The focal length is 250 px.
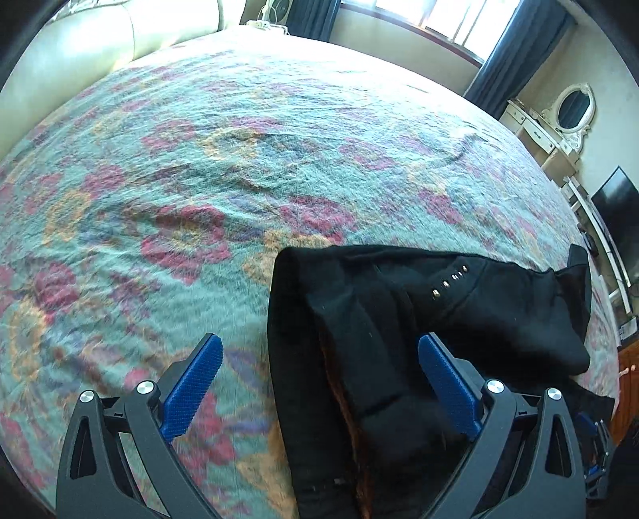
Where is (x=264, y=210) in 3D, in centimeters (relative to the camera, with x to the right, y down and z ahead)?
(-4.7, -4.8, 20.3)

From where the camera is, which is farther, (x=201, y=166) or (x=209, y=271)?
(x=201, y=166)

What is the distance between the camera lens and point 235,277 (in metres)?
0.167

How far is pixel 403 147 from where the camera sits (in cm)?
33.8

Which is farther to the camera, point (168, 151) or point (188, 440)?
point (168, 151)

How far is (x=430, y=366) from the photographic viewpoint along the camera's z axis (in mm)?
96

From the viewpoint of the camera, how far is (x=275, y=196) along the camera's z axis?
0.709ft

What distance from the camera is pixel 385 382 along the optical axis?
0.124m

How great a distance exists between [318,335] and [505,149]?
3.259 ft

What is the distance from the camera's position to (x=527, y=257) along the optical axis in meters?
0.292

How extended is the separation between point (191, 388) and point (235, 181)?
0.189 meters

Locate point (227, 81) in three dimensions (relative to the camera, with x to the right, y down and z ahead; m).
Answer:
(-0.176, -0.354, 0.342)

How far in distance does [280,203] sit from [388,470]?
0.722 ft

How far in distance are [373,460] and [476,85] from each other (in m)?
3.261

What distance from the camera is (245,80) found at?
1.172 feet

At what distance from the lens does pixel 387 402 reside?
0.383ft

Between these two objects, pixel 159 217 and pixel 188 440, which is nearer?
pixel 188 440

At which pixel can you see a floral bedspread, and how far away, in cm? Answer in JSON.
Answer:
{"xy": [199, 168], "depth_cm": 21.0}
